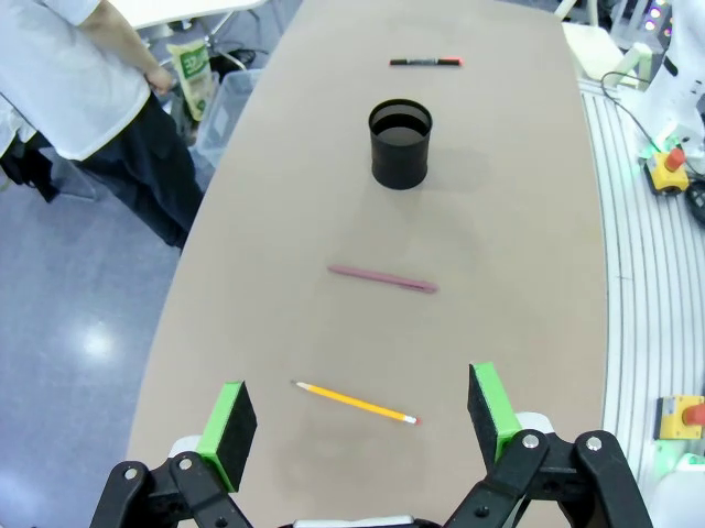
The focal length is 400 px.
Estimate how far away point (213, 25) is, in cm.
219.1
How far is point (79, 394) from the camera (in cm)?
143.3
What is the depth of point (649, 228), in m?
0.64
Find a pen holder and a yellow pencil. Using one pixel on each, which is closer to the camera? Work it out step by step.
Pen holder: pixel (400, 123), depth ≈ 52.3 cm
Yellow pencil: pixel (310, 387), depth ≈ 46.2 cm
Comparison: 46.2 < 52.3
Closer to the camera: yellow pencil
